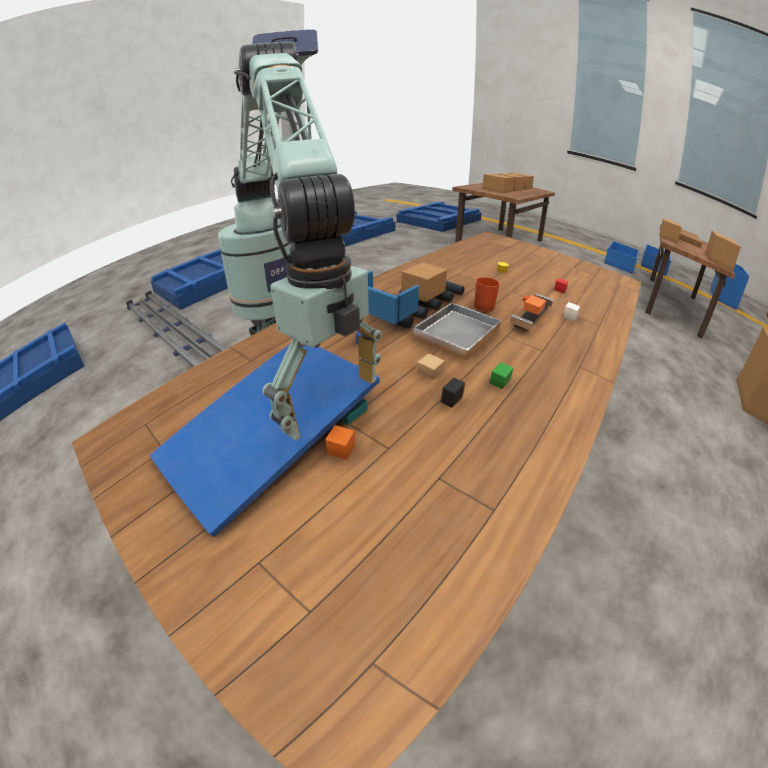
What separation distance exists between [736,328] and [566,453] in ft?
14.942

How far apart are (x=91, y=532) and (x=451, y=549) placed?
168.6 cm

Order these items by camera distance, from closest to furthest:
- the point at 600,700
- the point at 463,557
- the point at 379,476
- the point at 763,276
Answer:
the point at 463,557 → the point at 379,476 → the point at 600,700 → the point at 763,276

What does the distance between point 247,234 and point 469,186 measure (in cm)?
350.6

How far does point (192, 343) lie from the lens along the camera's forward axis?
8.049 ft

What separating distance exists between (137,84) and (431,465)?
9385mm

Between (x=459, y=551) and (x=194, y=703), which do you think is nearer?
(x=459, y=551)

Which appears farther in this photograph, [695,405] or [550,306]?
[695,405]

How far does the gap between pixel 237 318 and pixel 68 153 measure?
6.823 meters

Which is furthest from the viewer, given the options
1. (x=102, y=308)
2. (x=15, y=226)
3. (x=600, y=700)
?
(x=15, y=226)

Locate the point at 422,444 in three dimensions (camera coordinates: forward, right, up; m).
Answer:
(0.742, 0.078, -0.122)

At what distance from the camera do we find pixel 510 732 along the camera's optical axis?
76.4 centimetres

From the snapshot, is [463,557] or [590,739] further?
[590,739]

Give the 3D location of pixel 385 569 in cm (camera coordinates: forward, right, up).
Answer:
(53.2, 0.2, -28.9)

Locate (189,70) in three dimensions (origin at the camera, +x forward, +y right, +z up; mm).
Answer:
(5514, -4420, 7124)

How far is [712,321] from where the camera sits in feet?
10.115

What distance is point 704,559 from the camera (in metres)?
1.138

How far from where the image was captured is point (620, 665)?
879mm

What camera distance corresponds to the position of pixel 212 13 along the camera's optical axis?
4.921 metres

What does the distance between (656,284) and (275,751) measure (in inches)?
159.04

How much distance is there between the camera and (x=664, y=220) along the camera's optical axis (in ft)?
8.669

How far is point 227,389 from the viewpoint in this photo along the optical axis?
0.873 m

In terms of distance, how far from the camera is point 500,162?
6089 millimetres
